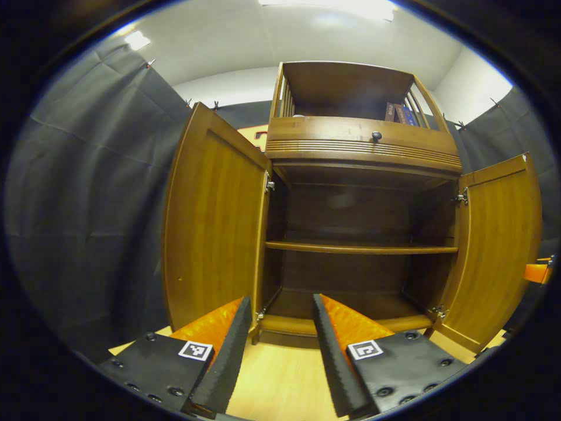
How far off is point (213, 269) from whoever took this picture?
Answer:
271mm
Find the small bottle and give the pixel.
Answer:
no small bottle in view
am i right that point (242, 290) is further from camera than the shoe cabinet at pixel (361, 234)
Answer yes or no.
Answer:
no
